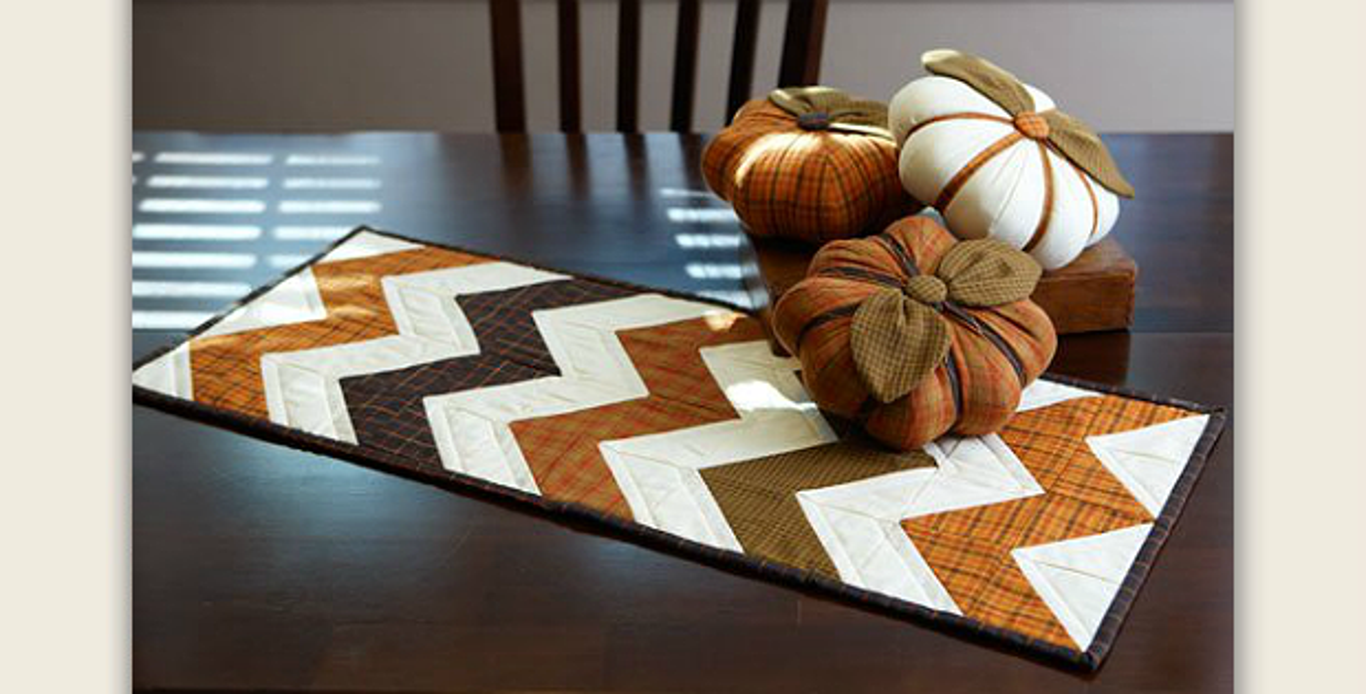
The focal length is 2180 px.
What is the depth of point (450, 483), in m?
1.35
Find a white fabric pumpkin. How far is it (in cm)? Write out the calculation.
Location: (996, 170)
Endpoints: (893, 98), (1100, 239)
Span in the image = sqrt((1100 - 893)^2 + (239 - 98)^2) = 250 px
Physical span ≈ 16.8 cm
Distance from the camera = focal length * physical span / span in the image = 2180 * 16.8 / 250 = 146.5 cm
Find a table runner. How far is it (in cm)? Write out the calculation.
Location: (697, 439)
Endpoints: (159, 351), (1164, 536)
Span in the image = sqrt((1164 - 159)^2 + (536 - 351)^2) = 1022 px
Physical span ≈ 65.3 cm
Distance from the camera = focal length * physical span / span in the image = 2180 * 65.3 / 1022 = 139.3 cm
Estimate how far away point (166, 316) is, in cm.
154.7
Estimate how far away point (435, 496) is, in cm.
134.0
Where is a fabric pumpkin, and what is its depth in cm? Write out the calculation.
Location: (917, 331)
Endpoints: (774, 322), (1056, 342)
Span in the image = sqrt((1056 - 774)^2 + (342 - 322)^2) = 283 px
Physical span ≈ 17.6 cm
Distance from the camera = focal length * physical span / span in the image = 2180 * 17.6 / 283 = 135.6 cm
